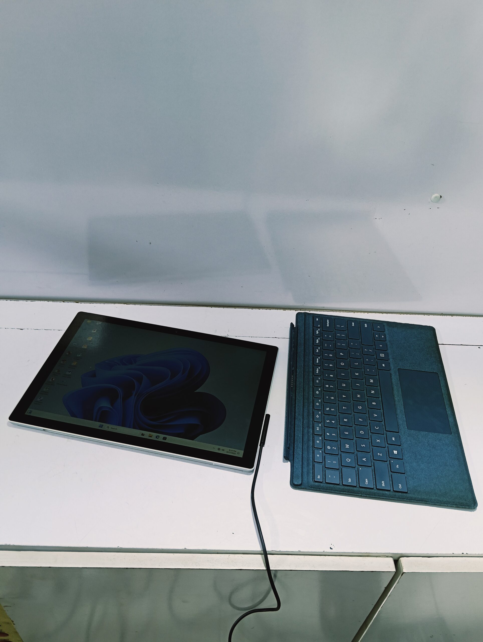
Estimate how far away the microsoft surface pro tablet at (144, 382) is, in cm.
64.0
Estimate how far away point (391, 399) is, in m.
0.648
